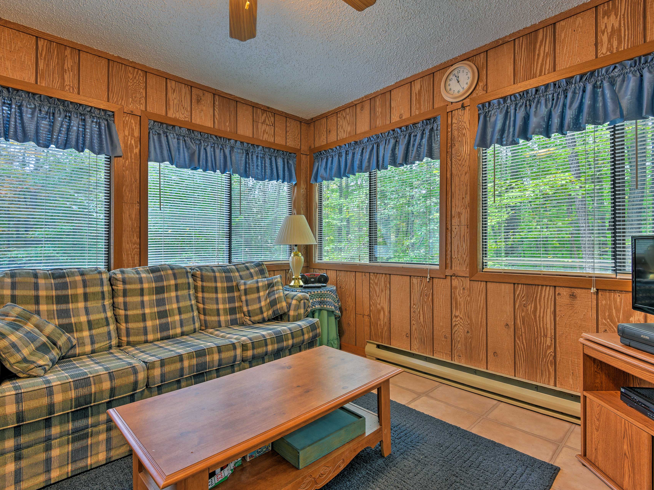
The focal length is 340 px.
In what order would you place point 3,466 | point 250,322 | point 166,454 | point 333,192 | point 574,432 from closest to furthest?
point 166,454, point 3,466, point 574,432, point 250,322, point 333,192

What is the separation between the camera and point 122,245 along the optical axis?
2.81 m

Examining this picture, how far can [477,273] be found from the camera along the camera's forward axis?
277 cm

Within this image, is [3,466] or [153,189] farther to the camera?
[153,189]

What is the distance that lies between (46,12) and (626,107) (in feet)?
12.2

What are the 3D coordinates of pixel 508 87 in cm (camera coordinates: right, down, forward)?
(135, -117, 257)

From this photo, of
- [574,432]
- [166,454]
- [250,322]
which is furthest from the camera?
[250,322]

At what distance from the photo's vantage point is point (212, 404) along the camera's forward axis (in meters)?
1.45

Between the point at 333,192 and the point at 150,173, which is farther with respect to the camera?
the point at 333,192

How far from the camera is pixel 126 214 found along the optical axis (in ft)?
9.33

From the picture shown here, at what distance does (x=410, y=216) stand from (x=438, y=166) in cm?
51

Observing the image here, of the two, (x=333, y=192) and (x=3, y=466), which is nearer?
(x=3, y=466)

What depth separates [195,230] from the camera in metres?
3.33

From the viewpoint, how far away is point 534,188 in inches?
98.7

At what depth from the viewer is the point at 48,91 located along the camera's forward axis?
8.03 ft

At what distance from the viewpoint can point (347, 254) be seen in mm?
3853

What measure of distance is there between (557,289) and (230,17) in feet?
8.60

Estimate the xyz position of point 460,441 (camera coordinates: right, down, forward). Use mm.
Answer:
(776, 1150, 2008)

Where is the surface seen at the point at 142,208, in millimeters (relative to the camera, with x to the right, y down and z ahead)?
(-1599, -312, 2917)

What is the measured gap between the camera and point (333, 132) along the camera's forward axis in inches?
155

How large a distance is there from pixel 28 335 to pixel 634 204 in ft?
11.6

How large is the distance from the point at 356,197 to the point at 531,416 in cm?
245

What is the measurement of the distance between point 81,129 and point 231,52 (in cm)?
131
